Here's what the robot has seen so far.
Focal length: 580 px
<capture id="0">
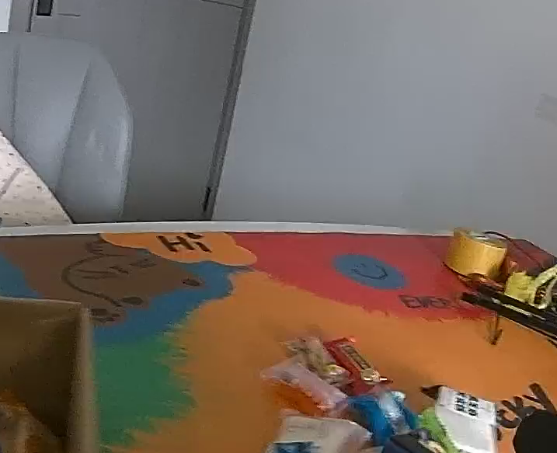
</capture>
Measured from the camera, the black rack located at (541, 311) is 26.6 in away.
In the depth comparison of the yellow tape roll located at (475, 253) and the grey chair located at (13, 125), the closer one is the yellow tape roll.
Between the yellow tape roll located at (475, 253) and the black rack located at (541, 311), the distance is 4.8 in.
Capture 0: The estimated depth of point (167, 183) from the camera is 89.0 in.
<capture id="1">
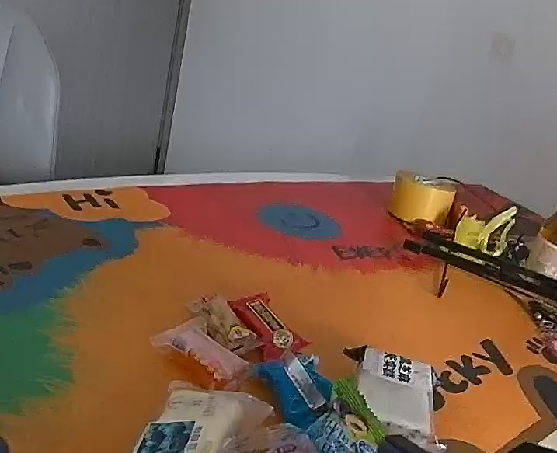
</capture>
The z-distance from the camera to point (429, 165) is 47.9 in.
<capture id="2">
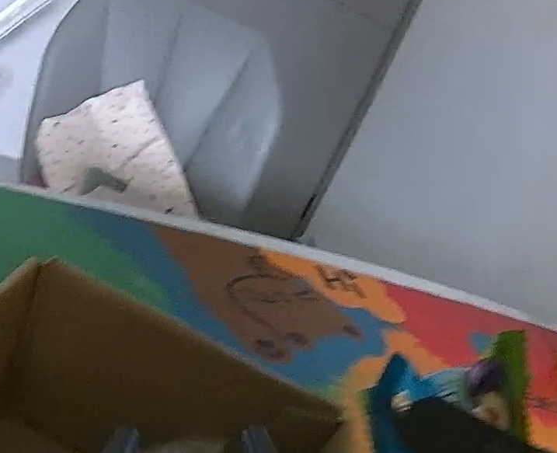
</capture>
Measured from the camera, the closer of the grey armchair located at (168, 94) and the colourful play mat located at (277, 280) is the colourful play mat.
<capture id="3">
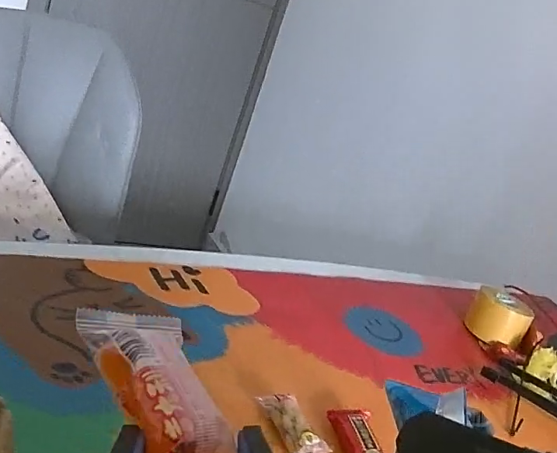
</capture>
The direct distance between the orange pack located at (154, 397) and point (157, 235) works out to 84.3 in.
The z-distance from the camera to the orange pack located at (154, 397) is 5.9 in.
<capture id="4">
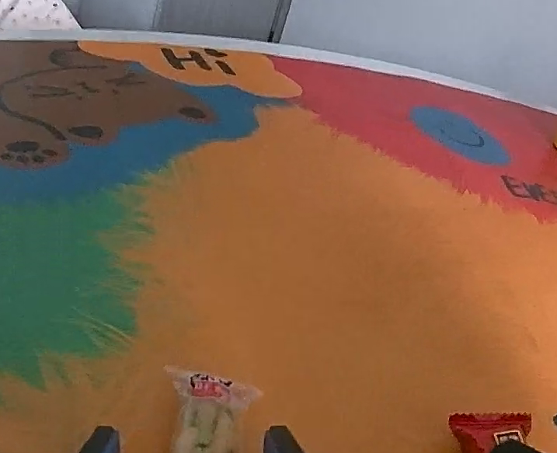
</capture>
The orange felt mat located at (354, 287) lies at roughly 10.3 in from the camera.
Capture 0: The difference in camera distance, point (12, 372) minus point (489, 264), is -19.0 in.
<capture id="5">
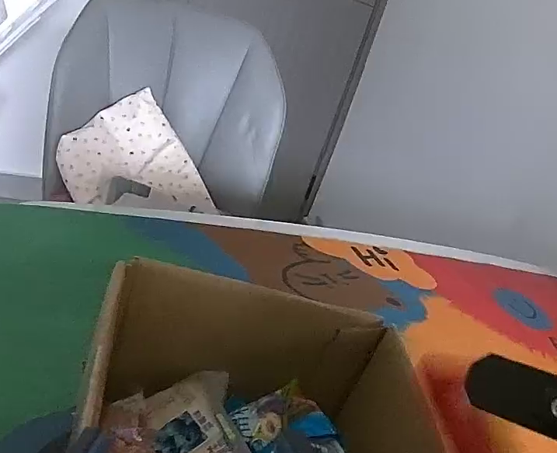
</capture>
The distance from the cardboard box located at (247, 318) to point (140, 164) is 32.3 in.
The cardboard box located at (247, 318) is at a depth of 12.1 in.
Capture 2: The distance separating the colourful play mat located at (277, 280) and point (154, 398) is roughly 12.2 in.
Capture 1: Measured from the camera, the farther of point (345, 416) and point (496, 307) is point (496, 307).
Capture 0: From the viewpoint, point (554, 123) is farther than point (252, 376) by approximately 25.7 in.
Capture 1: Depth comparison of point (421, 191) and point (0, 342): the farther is point (421, 191).
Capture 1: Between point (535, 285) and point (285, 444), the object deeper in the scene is point (535, 285).
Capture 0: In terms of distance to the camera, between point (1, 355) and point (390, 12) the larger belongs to point (390, 12).
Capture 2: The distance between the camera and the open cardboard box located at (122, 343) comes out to 9.4 in.
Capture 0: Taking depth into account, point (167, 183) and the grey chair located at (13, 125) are 46.7 in apart.
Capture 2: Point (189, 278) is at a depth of 19.0 in.
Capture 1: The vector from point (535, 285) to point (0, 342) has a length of 21.2 in.
